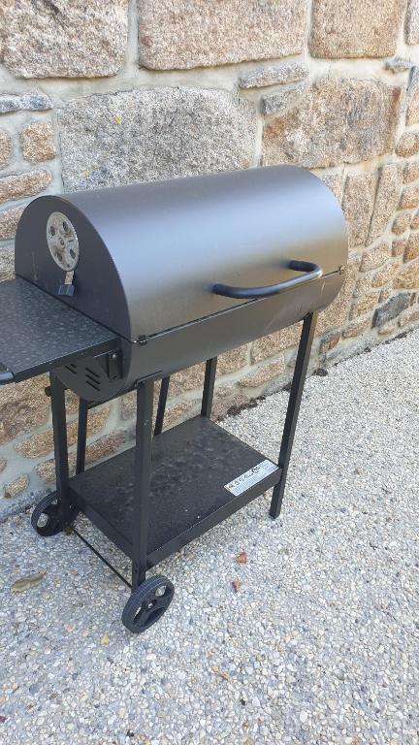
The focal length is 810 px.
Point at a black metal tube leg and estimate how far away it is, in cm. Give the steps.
Pixel: (293, 408)
Edges: (273, 517), (310, 313)
Span in pixels = √((310 - 273)² + (517 - 313)²) = 207 px
True span ≈ 43.8 cm
Depth = focal length · true span / span in pixels = 810 · 43.8 / 207 = 171.4 cm
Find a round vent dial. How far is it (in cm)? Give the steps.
Pixel: (62, 242)
Edges: (54, 212), (70, 271)
Span in pixels = √((70 - 54)² + (271 - 212)²) = 61 px
True span ≈ 9.8 cm
Depth = focal length · true span / span in pixels = 810 · 9.8 / 61 = 130.1 cm
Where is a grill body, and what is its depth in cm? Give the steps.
Pixel: (184, 265)
Edges: (21, 276), (344, 230)
Span in pixels = √((344 - 21)² + (276 - 230)²) = 326 px
True span ≈ 54.5 cm
Depth = focal length · true span / span in pixels = 810 · 54.5 / 326 = 135.4 cm
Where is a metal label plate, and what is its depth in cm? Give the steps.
Pixel: (251, 477)
Edges: (228, 491), (274, 464)
Span in pixels = √((274 - 228)² + (491 - 464)²) = 53 px
True span ≈ 11.7 cm
Depth = focal length · true span / span in pixels = 810 · 11.7 / 53 = 178.8 cm
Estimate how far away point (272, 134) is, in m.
1.911
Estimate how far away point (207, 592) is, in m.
1.670
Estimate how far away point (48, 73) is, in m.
1.479
